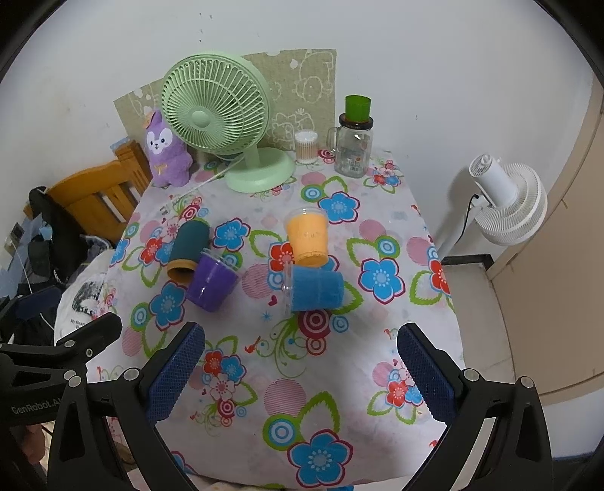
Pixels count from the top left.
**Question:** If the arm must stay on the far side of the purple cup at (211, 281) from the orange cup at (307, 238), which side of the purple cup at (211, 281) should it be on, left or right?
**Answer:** left

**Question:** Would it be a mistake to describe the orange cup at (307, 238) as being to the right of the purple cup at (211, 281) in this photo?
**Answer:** no

